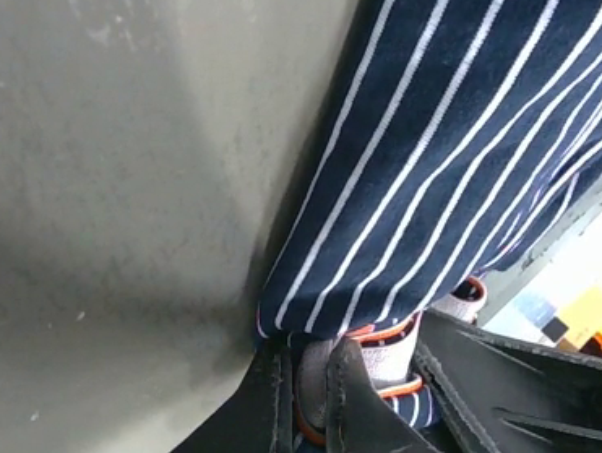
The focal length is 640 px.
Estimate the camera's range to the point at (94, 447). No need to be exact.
Roughly 5 in.
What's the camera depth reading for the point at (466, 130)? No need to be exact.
I'd estimate 4 in.
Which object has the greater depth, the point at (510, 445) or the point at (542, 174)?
My answer is the point at (510, 445).
